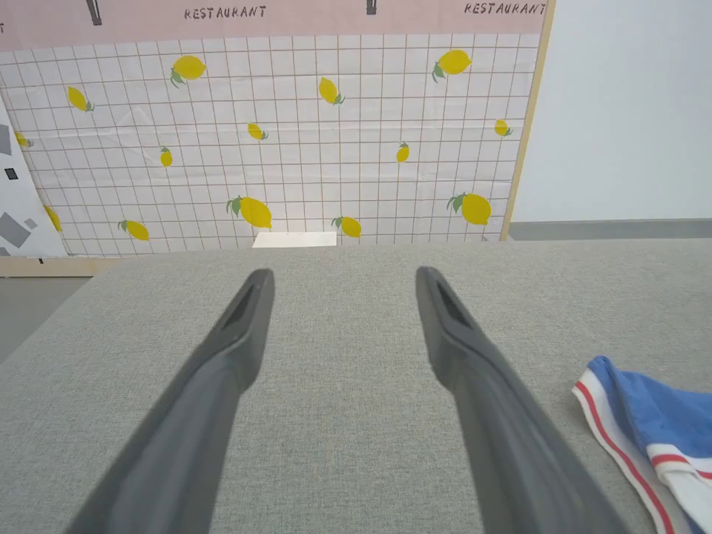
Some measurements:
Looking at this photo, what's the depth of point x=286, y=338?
Somewhere near 30.2 cm.
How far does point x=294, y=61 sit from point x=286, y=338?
Just about 60.8 cm.
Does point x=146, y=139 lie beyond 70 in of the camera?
no
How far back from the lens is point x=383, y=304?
Looks like 33.9 cm.
